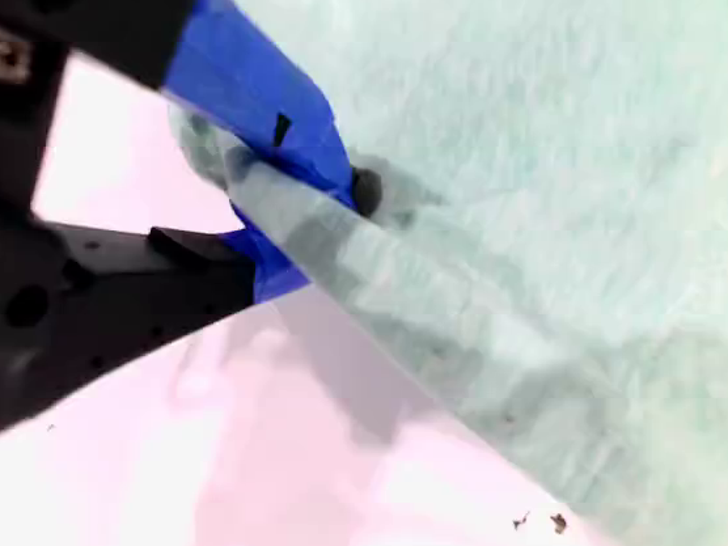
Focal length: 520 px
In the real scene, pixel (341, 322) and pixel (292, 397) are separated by 2.5 centimeters, point to point.
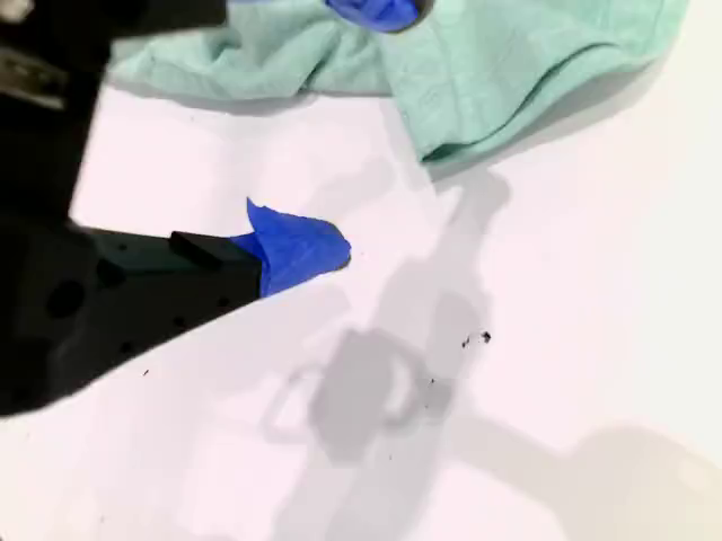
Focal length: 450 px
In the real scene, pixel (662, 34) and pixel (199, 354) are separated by 21.8 centimeters, point to point.
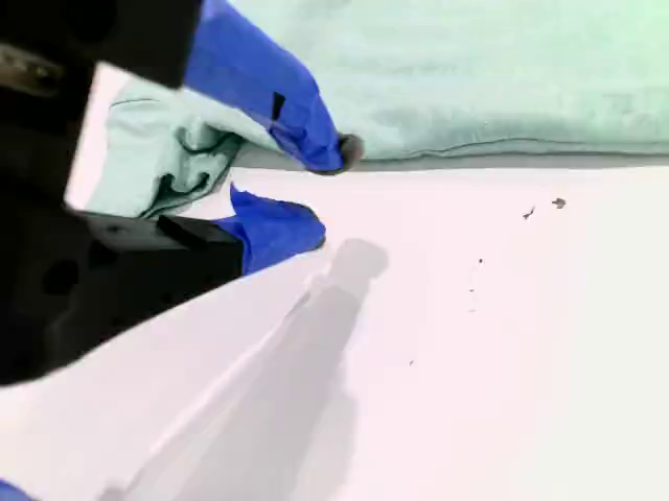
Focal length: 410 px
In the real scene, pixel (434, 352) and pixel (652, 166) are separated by 8.1 centimeters, point to point.
